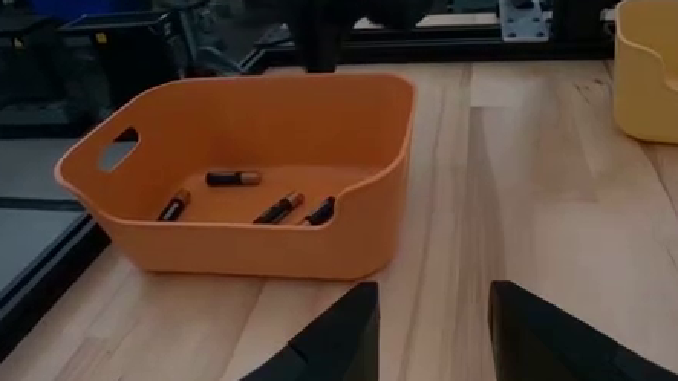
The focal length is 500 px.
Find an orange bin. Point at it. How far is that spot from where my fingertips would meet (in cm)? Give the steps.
Where the fingertips would meet: at (430, 304), depth ≈ 11.0 cm
Orange bin: at (251, 167), depth ≈ 40.5 cm
Forward = object depth - fingertip depth = 40.5 - 11.0 = 29.5 cm
Right of the fingertips ≈ -11.9 cm
Down from the fingertips ≈ -6.0 cm
Distance = √(forward² + right² + down²) = √(29.5² + (-11.9)² + (-6.0)²) = 32.4 cm
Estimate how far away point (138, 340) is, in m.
0.28
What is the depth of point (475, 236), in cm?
32.4
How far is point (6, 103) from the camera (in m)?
2.42
